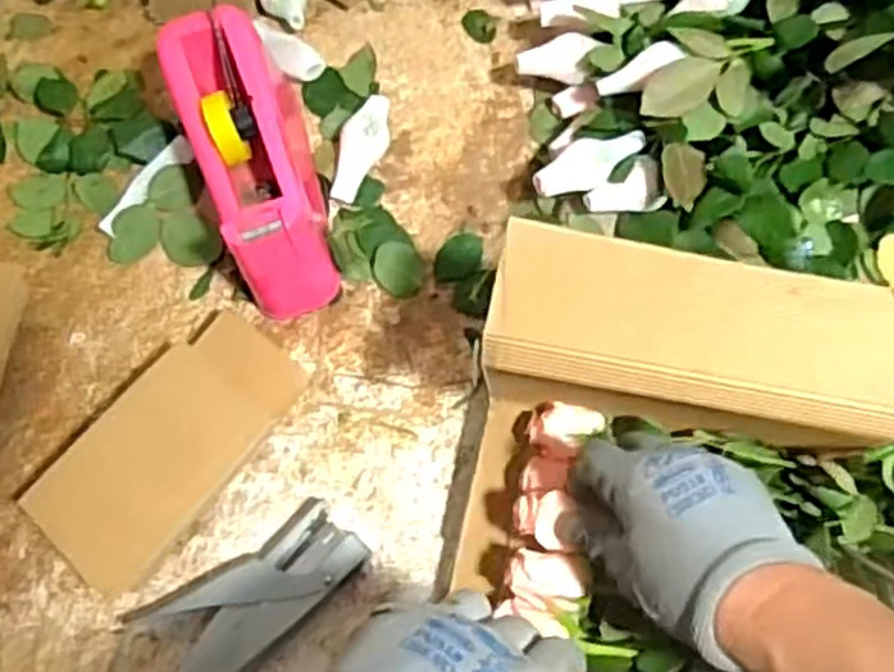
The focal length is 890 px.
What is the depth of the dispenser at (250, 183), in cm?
62.4
